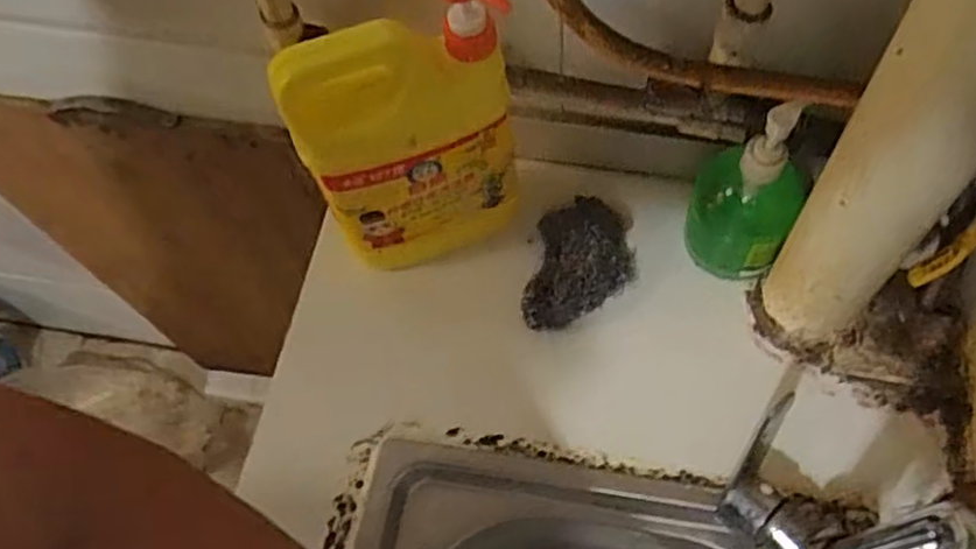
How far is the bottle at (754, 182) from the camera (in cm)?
59.0
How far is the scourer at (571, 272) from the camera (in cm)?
63.7
